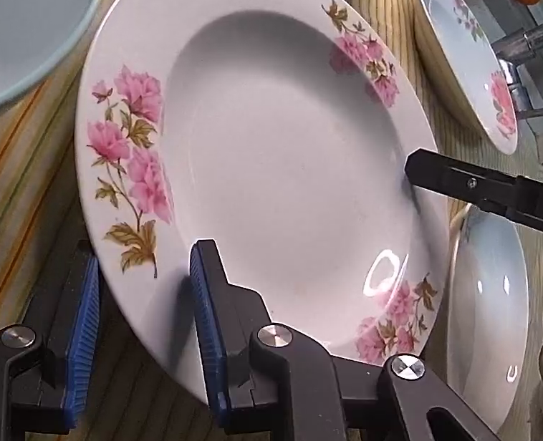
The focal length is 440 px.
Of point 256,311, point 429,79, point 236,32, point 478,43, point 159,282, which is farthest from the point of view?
point 478,43

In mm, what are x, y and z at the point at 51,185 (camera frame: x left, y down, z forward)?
(69, -10, 128)

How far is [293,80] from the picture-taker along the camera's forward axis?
0.195 meters

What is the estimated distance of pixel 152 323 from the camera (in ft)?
0.381

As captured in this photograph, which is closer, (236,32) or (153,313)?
(153,313)

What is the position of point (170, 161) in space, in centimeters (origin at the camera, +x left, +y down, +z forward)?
(3.3, -1.9, 14.1)

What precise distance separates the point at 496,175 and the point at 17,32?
19.9 centimetres

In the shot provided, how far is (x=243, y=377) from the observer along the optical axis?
82 mm

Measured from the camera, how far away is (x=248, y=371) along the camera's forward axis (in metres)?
0.083

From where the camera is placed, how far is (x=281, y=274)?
17.2 cm

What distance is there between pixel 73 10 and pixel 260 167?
101 mm

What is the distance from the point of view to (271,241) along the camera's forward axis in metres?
0.172

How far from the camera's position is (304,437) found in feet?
0.207

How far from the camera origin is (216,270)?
111mm

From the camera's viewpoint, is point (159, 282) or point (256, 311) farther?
point (159, 282)

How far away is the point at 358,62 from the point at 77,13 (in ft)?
0.522

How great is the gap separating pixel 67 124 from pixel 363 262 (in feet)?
0.456

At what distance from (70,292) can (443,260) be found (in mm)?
186

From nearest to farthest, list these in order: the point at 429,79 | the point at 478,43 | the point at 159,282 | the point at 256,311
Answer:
the point at 256,311 < the point at 159,282 < the point at 429,79 < the point at 478,43

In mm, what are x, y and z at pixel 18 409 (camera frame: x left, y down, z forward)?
(41, 35, 63)

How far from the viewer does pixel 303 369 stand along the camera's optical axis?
79 mm

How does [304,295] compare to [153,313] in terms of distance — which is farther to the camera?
[304,295]

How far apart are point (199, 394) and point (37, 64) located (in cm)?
9.9
